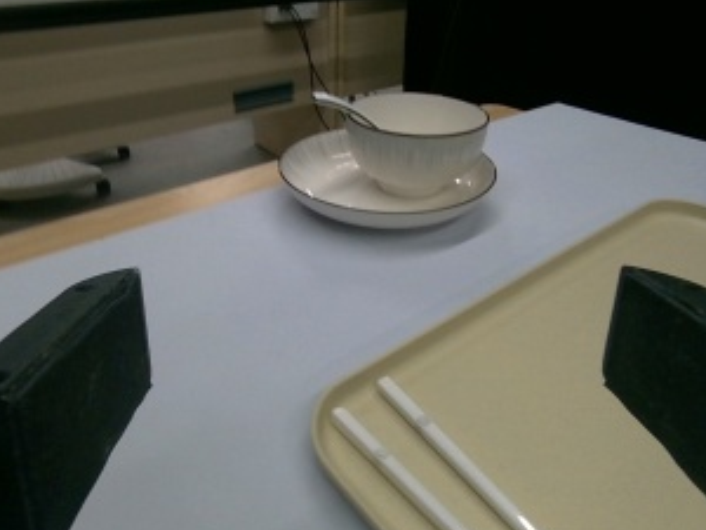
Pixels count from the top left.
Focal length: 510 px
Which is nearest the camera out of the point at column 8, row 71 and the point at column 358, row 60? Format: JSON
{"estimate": "point at column 8, row 71"}
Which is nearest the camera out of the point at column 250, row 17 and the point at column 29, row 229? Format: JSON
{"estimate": "point at column 29, row 229"}
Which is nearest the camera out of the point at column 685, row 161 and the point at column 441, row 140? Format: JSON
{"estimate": "point at column 441, row 140"}
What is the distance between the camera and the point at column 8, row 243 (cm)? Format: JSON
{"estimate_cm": 39.9}
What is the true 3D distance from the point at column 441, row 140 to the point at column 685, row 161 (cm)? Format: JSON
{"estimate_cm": 31.7}
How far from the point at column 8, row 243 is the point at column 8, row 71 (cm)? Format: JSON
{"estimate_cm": 93.9}
